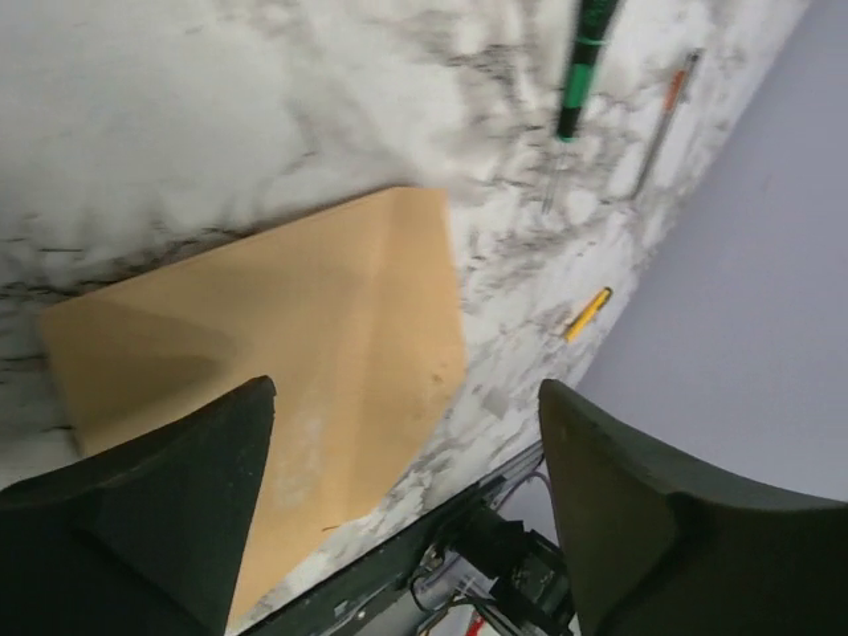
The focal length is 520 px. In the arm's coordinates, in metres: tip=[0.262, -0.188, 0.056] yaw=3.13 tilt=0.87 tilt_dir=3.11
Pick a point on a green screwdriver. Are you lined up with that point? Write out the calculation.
Green screwdriver: pixel (592, 23)
Going straight down, the gripper lands at: (298, 312)
Offset right in the picture ≈ 0.165 m
Offset up in the picture ≈ 0.041 m
Picture right, in the arm's axes = (cos(yaw), sin(yaw)) = (cos(3.13), sin(3.13)) = (-1.000, 0.012)
Picture up, in the arm's axes = (-sin(yaw), cos(yaw)) = (-0.012, -1.000)
Move = offset right * picture right + offset up * picture up = 0.165 * (-1.000, 0.012) + 0.041 * (-0.012, -1.000) = (-0.165, -0.039) m
Goal = tip + move = (0.262, -0.188) + (-0.165, -0.039) = (0.097, -0.227) m
Length of the move = sqrt((-0.165)^2 + (-0.039)^2) = 0.170 m
Lined up (within 0.02 m)? 0.170 >= 0.02, so no
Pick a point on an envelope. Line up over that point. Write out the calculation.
Envelope: pixel (334, 304)
Going straight down, the gripper lands at: (298, 312)
Offset right in the picture ≈ 0.015 m
Offset up in the picture ≈ -0.010 m
Picture right, in the arm's axes = (cos(yaw), sin(yaw)) = (cos(3.13), sin(3.13)) = (-1.000, 0.012)
Picture up, in the arm's axes = (-sin(yaw), cos(yaw)) = (-0.012, -1.000)
Move = offset right * picture right + offset up * picture up = 0.015 * (-1.000, 0.012) + (-0.010) * (-0.012, -1.000) = (-0.015, 0.010) m
Goal = tip + move = (0.262, -0.188) + (-0.015, 0.010) = (0.247, -0.178) m
Length of the move = sqrt((-0.015)^2 + 0.010^2) = 0.018 m
Already lined up (within 0.02 m)? 0.018 < 0.02, so yes
